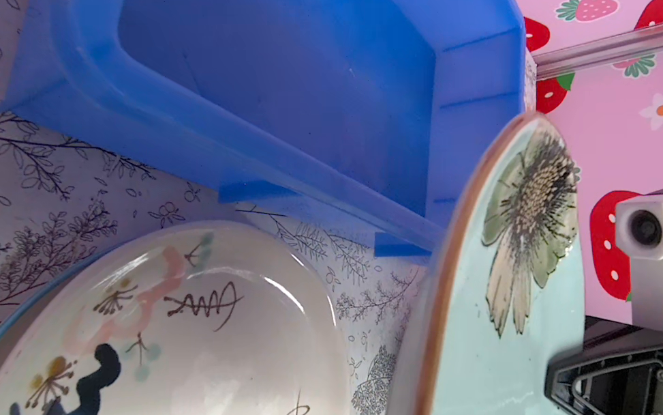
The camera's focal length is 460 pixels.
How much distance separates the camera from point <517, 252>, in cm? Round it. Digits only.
17

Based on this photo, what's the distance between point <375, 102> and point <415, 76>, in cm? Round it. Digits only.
8

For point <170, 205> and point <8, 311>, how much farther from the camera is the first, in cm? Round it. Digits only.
6

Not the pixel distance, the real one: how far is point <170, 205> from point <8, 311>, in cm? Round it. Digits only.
8

